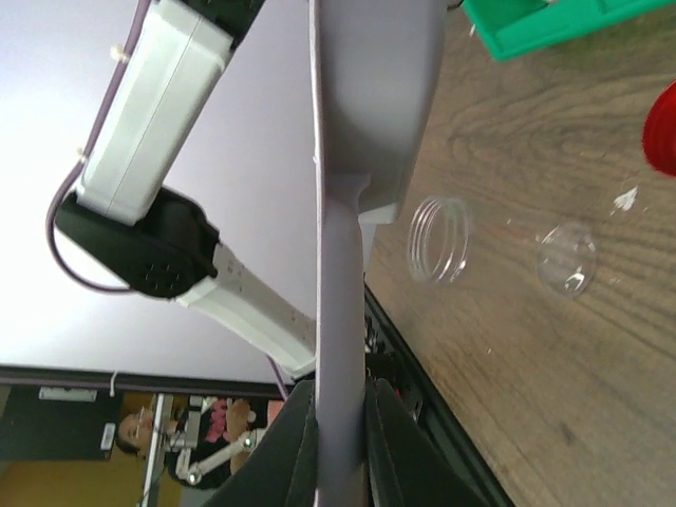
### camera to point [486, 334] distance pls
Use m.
About 0.407 m.

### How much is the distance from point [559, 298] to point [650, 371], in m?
About 0.086 m.

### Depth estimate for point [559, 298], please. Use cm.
About 32.2 cm.

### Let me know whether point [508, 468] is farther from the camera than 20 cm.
Yep.

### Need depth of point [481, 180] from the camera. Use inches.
About 17.9 in.

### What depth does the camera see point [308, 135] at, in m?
About 0.765 m.

